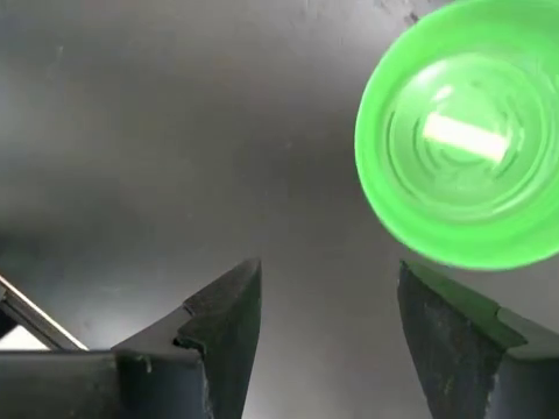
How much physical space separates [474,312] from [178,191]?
22.7 centimetres

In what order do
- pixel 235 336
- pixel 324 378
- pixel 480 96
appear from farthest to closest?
1. pixel 324 378
2. pixel 480 96
3. pixel 235 336

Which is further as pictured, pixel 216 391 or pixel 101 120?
pixel 101 120

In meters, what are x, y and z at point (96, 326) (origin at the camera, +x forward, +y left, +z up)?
(0.308, 0.149, -0.095)

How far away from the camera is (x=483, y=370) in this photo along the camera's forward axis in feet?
0.21

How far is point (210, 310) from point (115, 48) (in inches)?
9.77

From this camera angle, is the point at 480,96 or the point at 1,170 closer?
the point at 480,96

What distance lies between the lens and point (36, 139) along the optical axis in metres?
0.29

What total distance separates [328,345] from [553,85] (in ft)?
0.67

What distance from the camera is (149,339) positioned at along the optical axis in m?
0.06

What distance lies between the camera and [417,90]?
0.21 m

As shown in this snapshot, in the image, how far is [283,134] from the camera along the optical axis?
242mm

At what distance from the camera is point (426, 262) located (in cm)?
23.4

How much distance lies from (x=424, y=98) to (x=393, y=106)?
0.02m

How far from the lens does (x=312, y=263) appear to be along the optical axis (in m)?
0.25

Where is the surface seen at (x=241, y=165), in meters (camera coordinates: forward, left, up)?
(0.253, 0.025, 0.029)

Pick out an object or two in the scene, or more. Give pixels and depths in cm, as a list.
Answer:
- small bright green bowl (503, 128): 20.7 cm

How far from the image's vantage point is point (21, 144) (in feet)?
0.96
